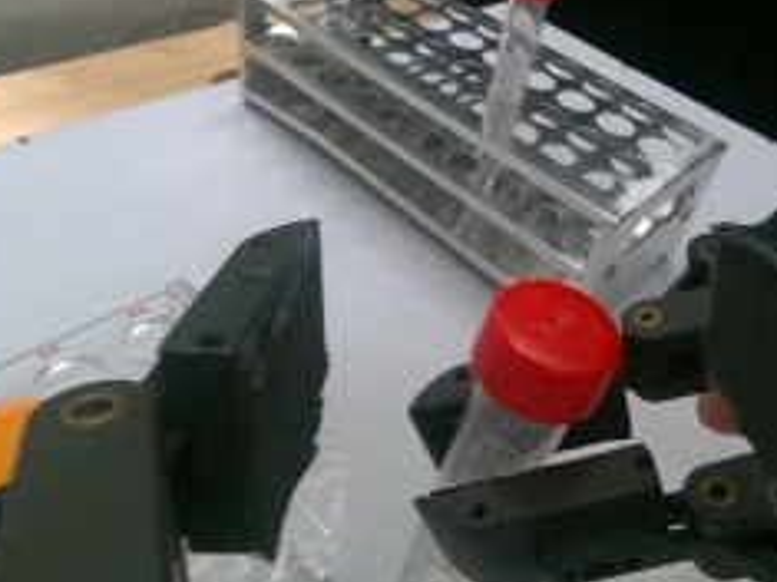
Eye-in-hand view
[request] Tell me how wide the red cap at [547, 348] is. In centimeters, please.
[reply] 1.9 cm
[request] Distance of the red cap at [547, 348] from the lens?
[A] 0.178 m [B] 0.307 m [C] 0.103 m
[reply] C
